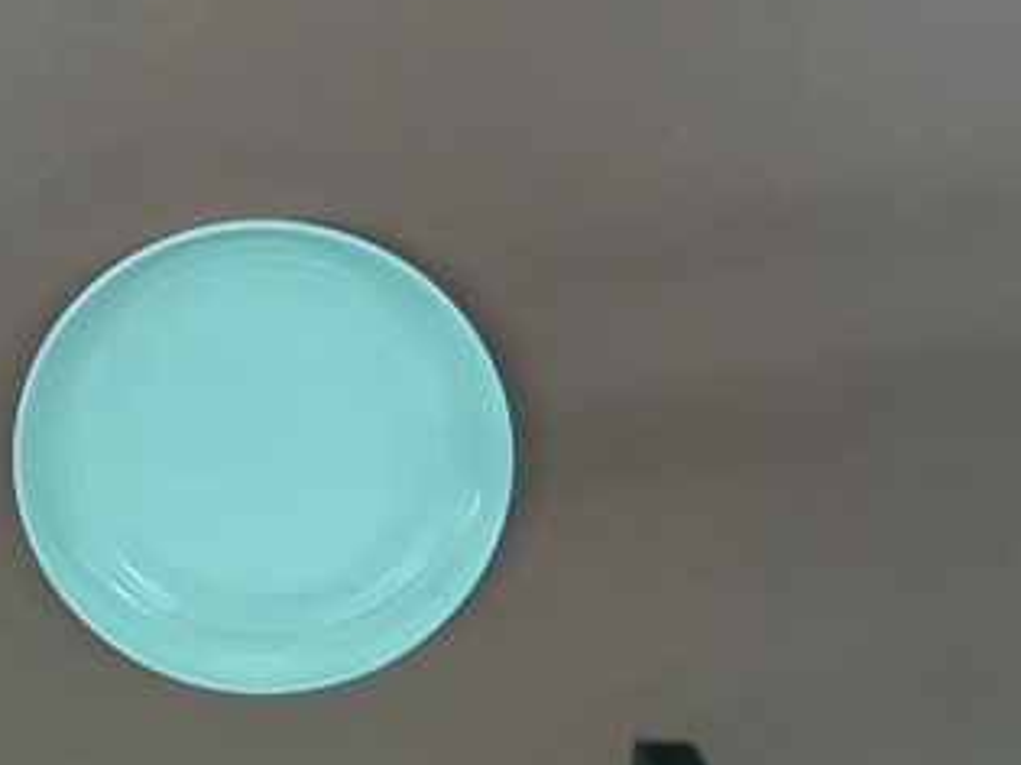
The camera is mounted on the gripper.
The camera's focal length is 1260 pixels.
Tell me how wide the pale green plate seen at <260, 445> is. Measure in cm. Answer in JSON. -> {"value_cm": 19.7}
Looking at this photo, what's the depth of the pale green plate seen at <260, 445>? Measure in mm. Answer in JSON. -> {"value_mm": 520}
